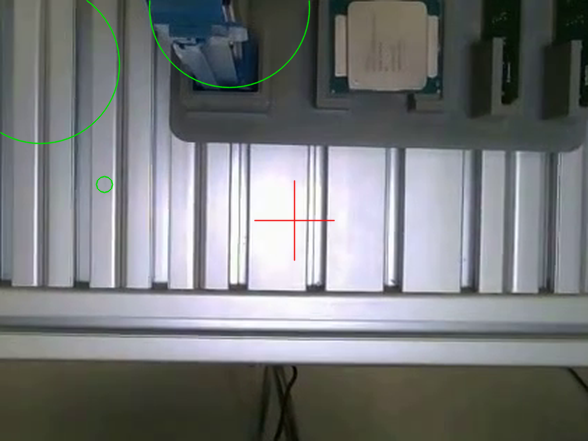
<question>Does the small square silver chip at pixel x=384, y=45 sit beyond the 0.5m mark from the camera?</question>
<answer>No</answer>
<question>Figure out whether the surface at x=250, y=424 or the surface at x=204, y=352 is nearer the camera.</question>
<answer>surface at x=204, y=352</answer>
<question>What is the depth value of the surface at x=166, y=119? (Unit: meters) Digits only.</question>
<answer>0.269</answer>
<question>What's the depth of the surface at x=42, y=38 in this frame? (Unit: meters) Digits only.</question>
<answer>0.259</answer>
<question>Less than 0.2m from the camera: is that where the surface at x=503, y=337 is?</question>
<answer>No</answer>
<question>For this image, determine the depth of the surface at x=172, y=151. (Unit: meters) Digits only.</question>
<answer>0.271</answer>
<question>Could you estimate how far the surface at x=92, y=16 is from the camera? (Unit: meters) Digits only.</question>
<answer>0.260</answer>
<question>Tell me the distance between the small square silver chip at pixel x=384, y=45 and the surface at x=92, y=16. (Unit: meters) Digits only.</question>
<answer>0.144</answer>
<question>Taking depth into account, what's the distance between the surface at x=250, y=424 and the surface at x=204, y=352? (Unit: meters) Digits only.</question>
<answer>0.935</answer>
